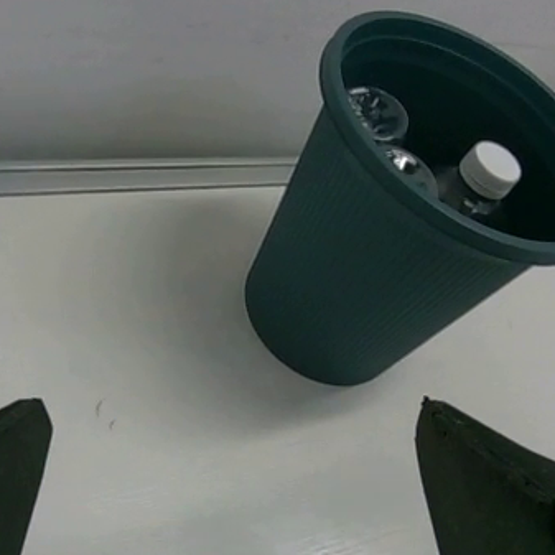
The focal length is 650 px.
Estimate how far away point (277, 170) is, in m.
0.727
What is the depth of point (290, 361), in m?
0.579
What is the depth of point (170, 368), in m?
0.540
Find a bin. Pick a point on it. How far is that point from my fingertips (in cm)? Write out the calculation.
Where the fingertips would meet: pixel (225, 415), depth ~ 14.9 cm
Bin: pixel (373, 285), depth ~ 46.2 cm
Ahead = object depth - fingertip depth = 46.2 - 14.9 = 31.3 cm
Right of the fingertips ~ 9.1 cm
Down from the fingertips ~ -5.4 cm
Distance = sqrt(ahead**2 + right**2 + down**2) = sqrt(31.3**2 + 9.1**2 + (-5.4)**2) = 33.0 cm
